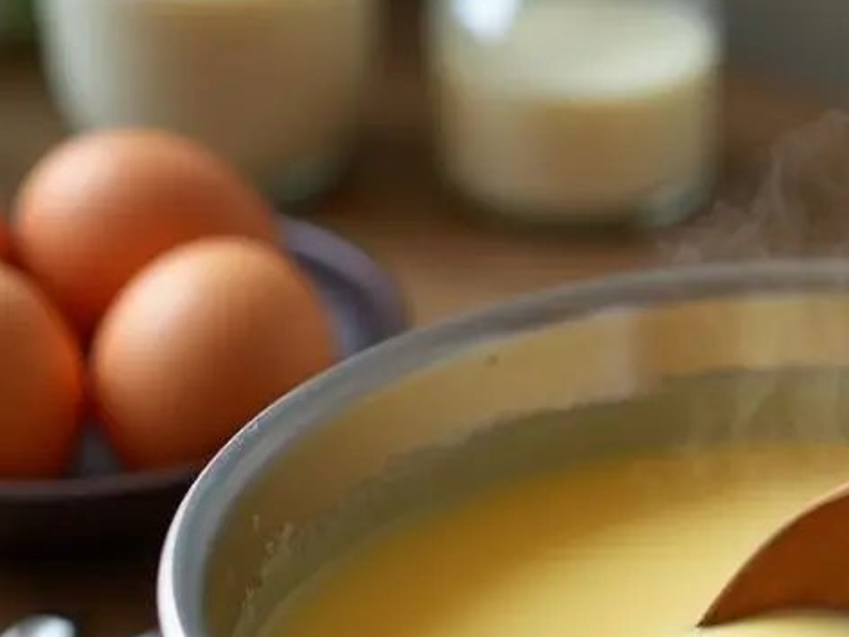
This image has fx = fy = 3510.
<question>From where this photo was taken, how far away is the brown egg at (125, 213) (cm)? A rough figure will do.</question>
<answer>I'd estimate 76 cm.</answer>
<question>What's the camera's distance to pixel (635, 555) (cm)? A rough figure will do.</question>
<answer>That's 67 cm.</answer>
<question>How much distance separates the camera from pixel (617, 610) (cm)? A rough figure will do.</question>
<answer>Its depth is about 64 cm.</answer>
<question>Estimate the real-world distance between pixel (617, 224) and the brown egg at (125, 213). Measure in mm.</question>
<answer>My estimate is 169 mm.</answer>
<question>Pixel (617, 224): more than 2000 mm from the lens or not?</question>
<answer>No.</answer>
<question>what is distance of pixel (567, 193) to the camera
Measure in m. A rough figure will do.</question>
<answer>0.89 m or so.</answer>
